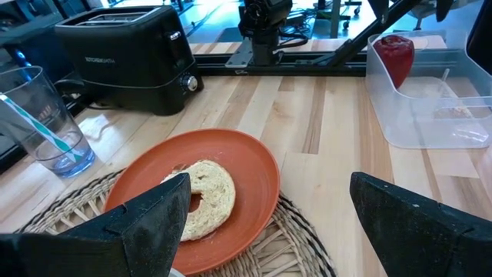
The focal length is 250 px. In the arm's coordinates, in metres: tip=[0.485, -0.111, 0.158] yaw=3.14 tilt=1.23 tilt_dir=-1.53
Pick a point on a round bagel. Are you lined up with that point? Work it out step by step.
Round bagel: at (203, 191)
Going straight down, the gripper lands: below the image
Gap right in the image ≈ -0.076 m
Gap up in the image ≈ 0.107 m
Image right, in the arm's axes = (cos(yaw), sin(yaw)) = (cos(3.14), sin(3.14)) = (-1.000, 0.002)
Image up, in the arm's axes = (-sin(yaw), cos(yaw)) = (-0.002, -1.000)
Move = gap right * image right + gap up * image up = -0.076 * (-1.000, 0.002) + 0.107 * (-0.002, -1.000) = (0.076, -0.107) m
New position = tip + move = (0.485, -0.111) + (0.076, -0.107) = (0.561, -0.218) m
Length of the move = sqrt(0.076^2 + (-0.107)^2) = 0.131 m
Lined up (within 0.02 m)? 0.131 >= 0.02, so no
